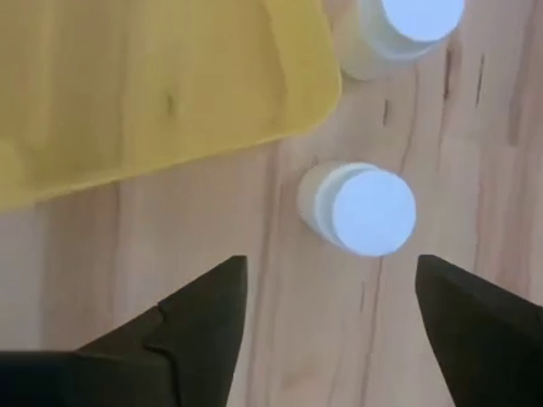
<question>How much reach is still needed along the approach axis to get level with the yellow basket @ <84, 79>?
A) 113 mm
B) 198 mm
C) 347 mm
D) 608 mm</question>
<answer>A</answer>
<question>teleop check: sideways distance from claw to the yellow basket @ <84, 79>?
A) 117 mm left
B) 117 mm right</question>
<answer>A</answer>
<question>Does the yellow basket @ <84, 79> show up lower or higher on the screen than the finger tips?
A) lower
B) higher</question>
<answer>B</answer>
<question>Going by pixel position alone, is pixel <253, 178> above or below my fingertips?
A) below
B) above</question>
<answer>B</answer>
